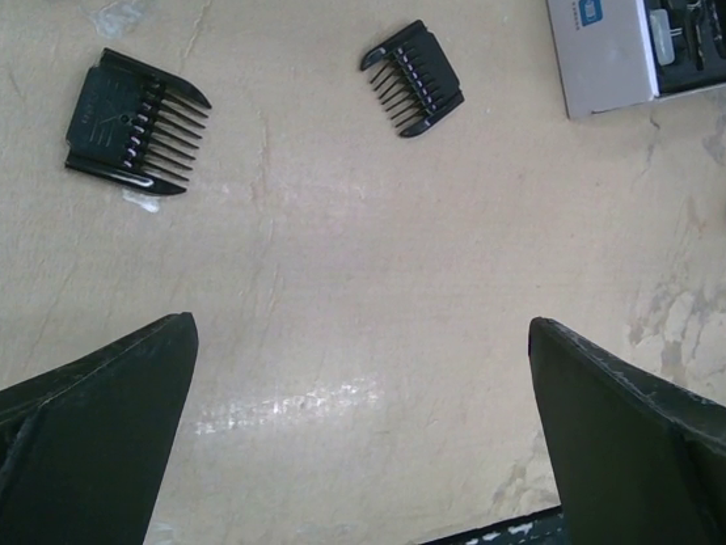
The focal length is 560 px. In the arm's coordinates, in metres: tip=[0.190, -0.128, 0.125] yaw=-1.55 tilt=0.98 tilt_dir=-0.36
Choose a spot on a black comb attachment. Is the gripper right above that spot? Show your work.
Black comb attachment: at (414, 80)
Spot straight below the gripper: (238, 297)
Error right in the picture ≈ 0.084 m
Error up in the picture ≈ 0.109 m
Picture right, in the arm's axes = (cos(yaw), sin(yaw)) = (cos(-1.55), sin(-1.55)) = (0.021, -1.000)
Picture up, in the arm's axes = (-sin(yaw), cos(yaw)) = (1.000, 0.021)
Move = error right * picture right + error up * picture up = 0.084 * (0.021, -1.000) + 0.109 * (1.000, 0.021) = (0.111, -0.082) m
New position = tip + move = (0.190, -0.128) + (0.111, -0.082) = (0.301, -0.210) m
Length of the move = sqrt(0.111^2 + (-0.082)^2) = 0.138 m
Lined up (within 0.02 m)? 0.138 >= 0.02, so no
